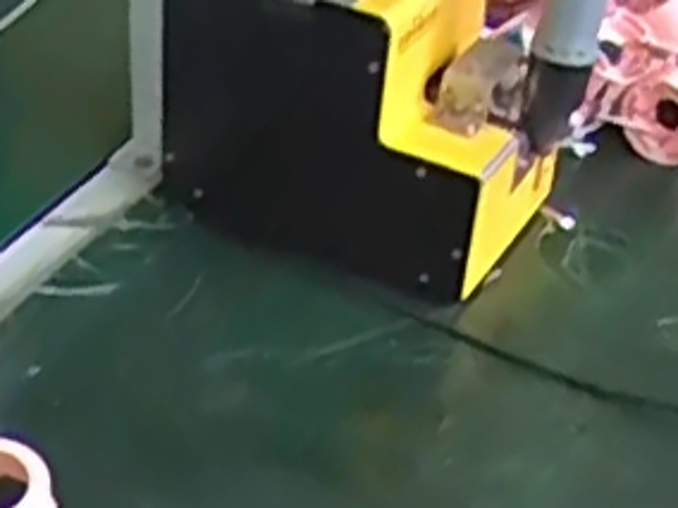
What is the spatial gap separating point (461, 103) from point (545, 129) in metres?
0.05

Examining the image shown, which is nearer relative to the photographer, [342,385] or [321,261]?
[342,385]

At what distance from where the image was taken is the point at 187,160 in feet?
2.39

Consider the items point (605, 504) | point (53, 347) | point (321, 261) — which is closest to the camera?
point (605, 504)

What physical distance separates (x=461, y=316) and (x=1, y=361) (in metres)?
0.23

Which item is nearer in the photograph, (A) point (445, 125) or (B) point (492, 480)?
(B) point (492, 480)

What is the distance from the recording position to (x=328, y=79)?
0.66m

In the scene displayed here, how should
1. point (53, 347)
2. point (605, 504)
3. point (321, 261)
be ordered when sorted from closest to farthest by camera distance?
1. point (605, 504)
2. point (53, 347)
3. point (321, 261)

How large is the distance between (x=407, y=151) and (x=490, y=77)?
0.07 m

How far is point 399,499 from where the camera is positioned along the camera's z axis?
1.941ft

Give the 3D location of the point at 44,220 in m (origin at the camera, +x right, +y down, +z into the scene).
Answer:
(-0.162, -0.018, 0.734)

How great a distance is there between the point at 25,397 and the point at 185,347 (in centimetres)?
8.3

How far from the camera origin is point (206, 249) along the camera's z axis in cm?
72.3

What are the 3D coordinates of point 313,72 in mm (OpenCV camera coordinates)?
(-12, -89, 659)

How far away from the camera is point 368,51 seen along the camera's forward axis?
636 mm

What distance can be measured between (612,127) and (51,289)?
0.37 metres

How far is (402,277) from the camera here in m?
0.69

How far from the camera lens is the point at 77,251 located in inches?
27.19

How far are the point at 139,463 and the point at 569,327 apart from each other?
0.773ft

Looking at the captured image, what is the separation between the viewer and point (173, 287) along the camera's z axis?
688mm

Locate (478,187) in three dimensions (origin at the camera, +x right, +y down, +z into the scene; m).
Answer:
(0.067, -0.032, 0.647)

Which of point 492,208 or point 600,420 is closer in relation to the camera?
point 600,420

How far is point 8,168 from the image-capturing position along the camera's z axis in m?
1.00
